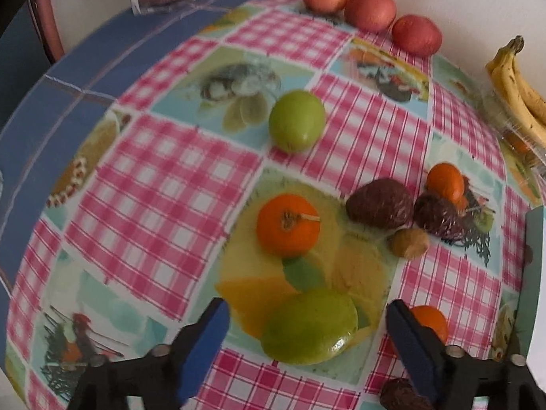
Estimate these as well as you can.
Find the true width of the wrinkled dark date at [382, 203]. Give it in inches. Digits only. 1.7
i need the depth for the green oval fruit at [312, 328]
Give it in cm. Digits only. 11.0
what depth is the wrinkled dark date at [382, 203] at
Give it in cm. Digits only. 14.3
